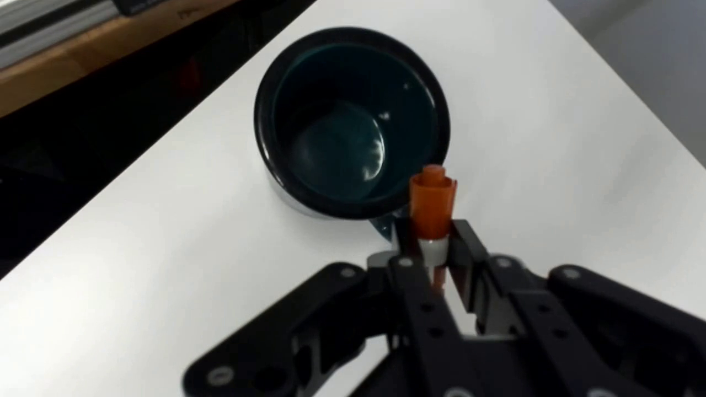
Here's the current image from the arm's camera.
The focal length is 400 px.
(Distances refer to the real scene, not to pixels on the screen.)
Straight-line distance, point (211, 160) to point (673, 94): 123 centimeters.
In this image, the depth of point (629, 358) is roughly 10 centimeters.
The range from the camera to point (673, 94) is 105 centimeters.
